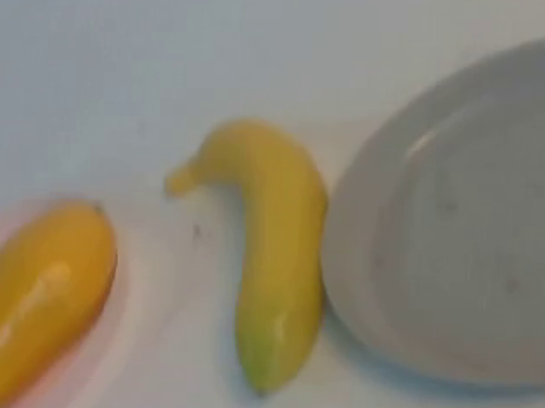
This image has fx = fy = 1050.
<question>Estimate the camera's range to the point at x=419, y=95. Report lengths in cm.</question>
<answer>52.5</answer>
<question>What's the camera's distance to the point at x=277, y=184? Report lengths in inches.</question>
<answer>20.3</answer>
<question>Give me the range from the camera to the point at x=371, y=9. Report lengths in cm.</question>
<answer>64.5</answer>
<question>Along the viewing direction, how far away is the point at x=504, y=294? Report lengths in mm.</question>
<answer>437</answer>
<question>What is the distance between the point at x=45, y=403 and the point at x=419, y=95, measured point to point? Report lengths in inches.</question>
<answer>9.9</answer>
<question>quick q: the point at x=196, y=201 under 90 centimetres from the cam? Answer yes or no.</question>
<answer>Yes.</answer>
